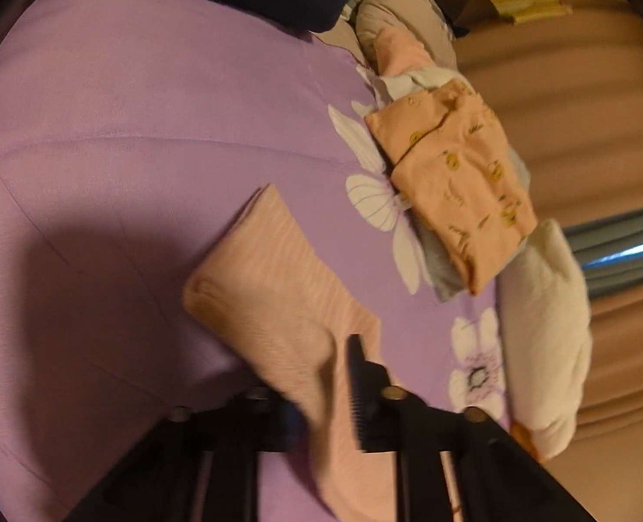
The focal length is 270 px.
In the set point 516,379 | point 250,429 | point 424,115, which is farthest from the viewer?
point 516,379

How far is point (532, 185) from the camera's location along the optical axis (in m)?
0.843

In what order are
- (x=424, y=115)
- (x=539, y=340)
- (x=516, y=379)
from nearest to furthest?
(x=424, y=115) → (x=539, y=340) → (x=516, y=379)

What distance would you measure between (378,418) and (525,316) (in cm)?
43.5

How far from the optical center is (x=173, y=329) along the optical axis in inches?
3.85

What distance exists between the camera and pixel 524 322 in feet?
1.168

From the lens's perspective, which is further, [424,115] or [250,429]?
[424,115]

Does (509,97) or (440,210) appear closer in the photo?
(440,210)

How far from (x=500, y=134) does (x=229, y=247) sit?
295 mm

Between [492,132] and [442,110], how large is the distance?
65 millimetres

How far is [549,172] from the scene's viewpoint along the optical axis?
778 millimetres

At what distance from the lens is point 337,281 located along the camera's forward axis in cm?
16.4

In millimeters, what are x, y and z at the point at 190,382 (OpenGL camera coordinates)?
(-57, -52, -98)

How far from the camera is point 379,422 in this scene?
0.073m

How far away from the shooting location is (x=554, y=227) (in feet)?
1.106

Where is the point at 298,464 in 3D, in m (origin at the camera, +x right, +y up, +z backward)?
(-0.012, -0.100, -0.104)

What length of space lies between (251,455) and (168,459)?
23mm

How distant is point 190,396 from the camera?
0.313 ft

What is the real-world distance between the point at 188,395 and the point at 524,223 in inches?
14.64

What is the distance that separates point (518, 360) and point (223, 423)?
50.5cm

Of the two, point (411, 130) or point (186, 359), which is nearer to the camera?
point (186, 359)

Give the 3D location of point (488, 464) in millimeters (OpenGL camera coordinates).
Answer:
(43, -52, -44)

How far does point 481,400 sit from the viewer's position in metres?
0.315
